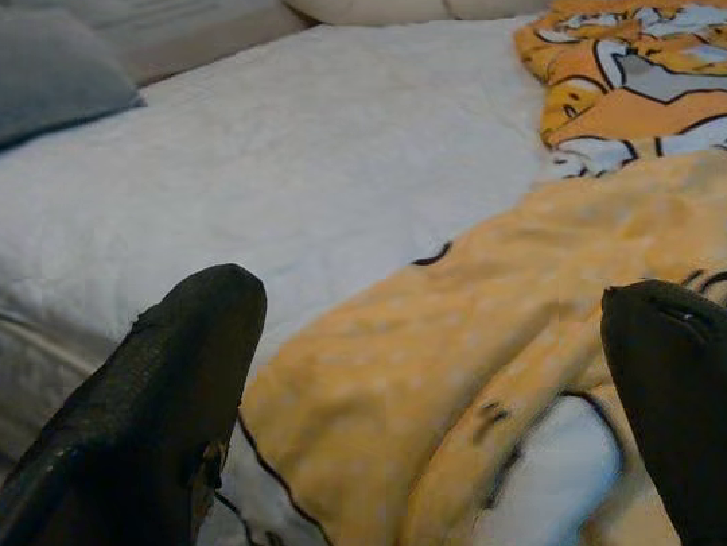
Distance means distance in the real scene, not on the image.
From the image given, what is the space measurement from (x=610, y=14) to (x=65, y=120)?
1044 millimetres

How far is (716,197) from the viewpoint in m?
0.340

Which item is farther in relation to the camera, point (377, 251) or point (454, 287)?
point (377, 251)

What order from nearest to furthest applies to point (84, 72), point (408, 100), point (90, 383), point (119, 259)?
point (90, 383)
point (119, 259)
point (408, 100)
point (84, 72)

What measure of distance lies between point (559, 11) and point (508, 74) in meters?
0.430

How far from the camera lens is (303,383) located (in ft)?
1.258

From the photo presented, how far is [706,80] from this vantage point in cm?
55.3

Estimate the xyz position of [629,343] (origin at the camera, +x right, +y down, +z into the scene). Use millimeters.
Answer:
(45, 12, 92)

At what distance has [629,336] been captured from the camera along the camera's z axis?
92mm

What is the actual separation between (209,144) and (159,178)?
0.365ft

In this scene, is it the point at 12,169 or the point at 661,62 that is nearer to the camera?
the point at 661,62

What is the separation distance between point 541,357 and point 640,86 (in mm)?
425

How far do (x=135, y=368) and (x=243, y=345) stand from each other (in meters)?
0.029

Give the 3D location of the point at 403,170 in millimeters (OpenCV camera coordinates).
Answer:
(46, -116, 623)

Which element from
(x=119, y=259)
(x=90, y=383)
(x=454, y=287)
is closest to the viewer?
(x=90, y=383)

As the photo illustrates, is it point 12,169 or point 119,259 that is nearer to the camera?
point 119,259

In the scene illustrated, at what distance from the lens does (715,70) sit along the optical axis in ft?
1.877

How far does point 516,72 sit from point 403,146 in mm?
319

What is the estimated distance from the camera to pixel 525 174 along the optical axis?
56.0 cm

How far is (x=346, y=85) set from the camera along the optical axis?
95.4 cm

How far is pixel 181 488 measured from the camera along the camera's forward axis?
0.070 m

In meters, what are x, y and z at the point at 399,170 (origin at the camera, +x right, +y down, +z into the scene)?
(0.041, -0.116, 0.624)

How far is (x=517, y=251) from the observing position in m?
0.370
